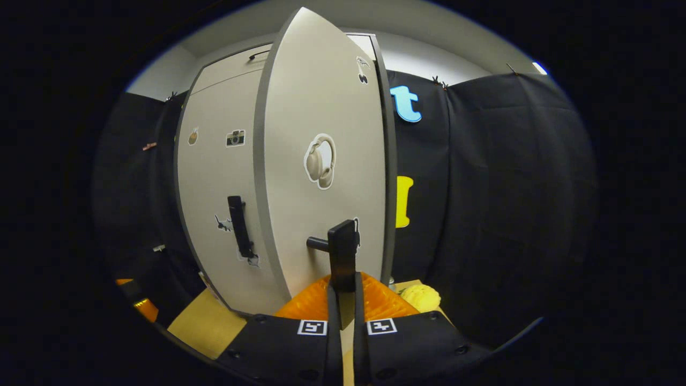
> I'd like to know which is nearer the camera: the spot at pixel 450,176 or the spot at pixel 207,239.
The spot at pixel 207,239.
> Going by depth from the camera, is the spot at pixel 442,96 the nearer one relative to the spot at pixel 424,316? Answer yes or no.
No.
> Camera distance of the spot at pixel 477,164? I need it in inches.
~19.6 inches.
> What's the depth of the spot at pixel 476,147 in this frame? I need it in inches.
~19.4 inches.
